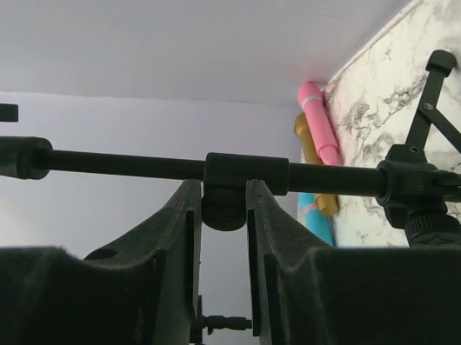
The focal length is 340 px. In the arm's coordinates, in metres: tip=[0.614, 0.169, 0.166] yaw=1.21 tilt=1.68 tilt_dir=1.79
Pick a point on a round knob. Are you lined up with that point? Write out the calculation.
Round knob: pixel (432, 228)
Spot straight below the gripper: (230, 187)
Error right in the image ≈ -0.008 m (as if seen from straight overhead; perspective puts the point's pixel right of the landing spot)
Error up in the image ≈ -0.002 m
Image right, in the arm's axes = (cos(yaw), sin(yaw)) = (cos(1.21), sin(1.21)) = (0.353, 0.936)
Image up, in the arm's axes = (-sin(yaw), cos(yaw)) = (-0.936, 0.353)
Move = error right × image right + error up × image up = -0.008 × (0.353, 0.936) + (-0.002) × (-0.936, 0.353) = (-0.001, -0.008) m
Target = tip + move = (0.614, 0.169) + (-0.001, -0.008) = (0.613, 0.161) m
Length of the move = √((-0.001)² + (-0.008)²) = 0.008 m
Lined up (within 0.02 m)? 0.008 < 0.02, so yes
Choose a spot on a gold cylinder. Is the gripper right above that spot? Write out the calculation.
Gold cylinder: pixel (328, 204)
Spot straight below the gripper: (230, 187)
Error right in the image ≈ -0.013 m (as if seen from straight overhead; perspective puts the point's pixel right of the landing spot)
Error up in the image ≈ 0.332 m (as if seen from straight overhead; perspective puts the point's pixel below the landing spot)
Image right, in the arm's axes = (cos(yaw), sin(yaw)) = (cos(1.21), sin(1.21)) = (0.353, 0.936)
Image up, in the arm's axes = (-sin(yaw), cos(yaw)) = (-0.936, 0.353)
Move = error right × image right + error up × image up = -0.013 × (0.353, 0.936) + 0.332 × (-0.936, 0.353) = (-0.315, 0.105) m
Target = tip + move = (0.614, 0.169) + (-0.315, 0.105) = (0.299, 0.274) m
Length of the move = √((-0.315)² + 0.105²) = 0.332 m
Lined up (within 0.02 m)? 0.332 ≥ 0.02, so no
